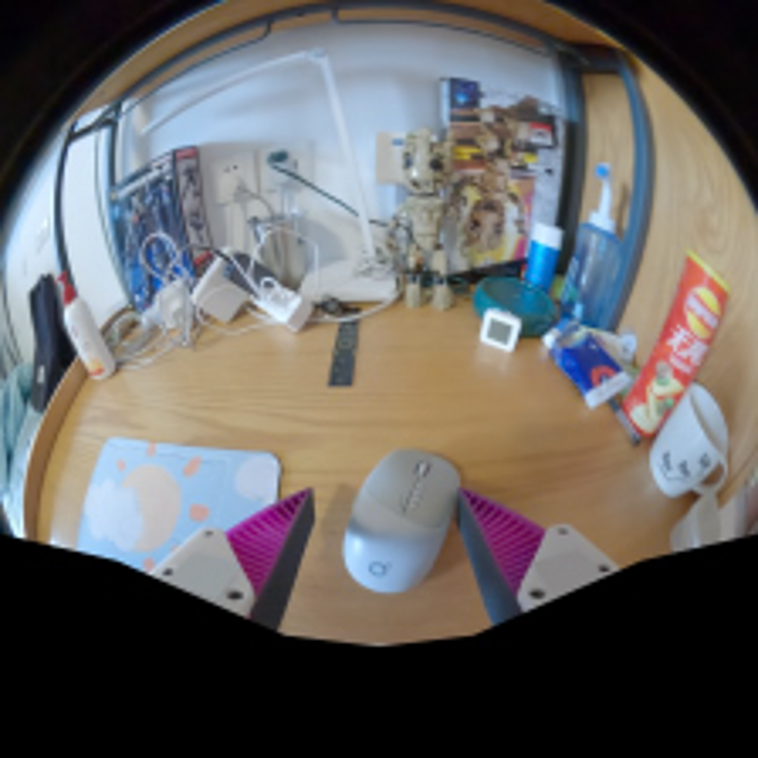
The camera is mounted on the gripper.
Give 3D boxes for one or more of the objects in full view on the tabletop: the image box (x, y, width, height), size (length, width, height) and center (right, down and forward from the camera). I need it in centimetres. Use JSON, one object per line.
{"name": "white computer mouse", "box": [342, 450, 118, 142], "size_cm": [10.1, 6.1, 4.0], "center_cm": [1.5, 9.5, 18.1]}

